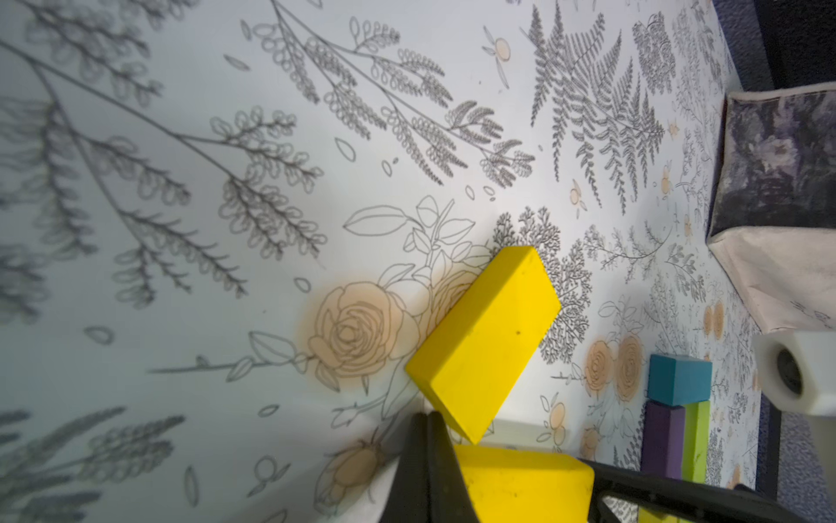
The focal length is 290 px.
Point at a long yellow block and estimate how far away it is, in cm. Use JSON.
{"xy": [466, 367], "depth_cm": 9.0}
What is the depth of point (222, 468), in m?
0.067
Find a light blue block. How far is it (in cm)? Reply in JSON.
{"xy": [680, 375], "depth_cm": 20.1}
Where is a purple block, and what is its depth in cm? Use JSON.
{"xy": [663, 442], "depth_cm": 19.3}
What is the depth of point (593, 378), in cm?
16.3
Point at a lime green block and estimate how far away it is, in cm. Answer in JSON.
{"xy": [698, 411], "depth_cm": 22.6}
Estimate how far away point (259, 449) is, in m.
0.072
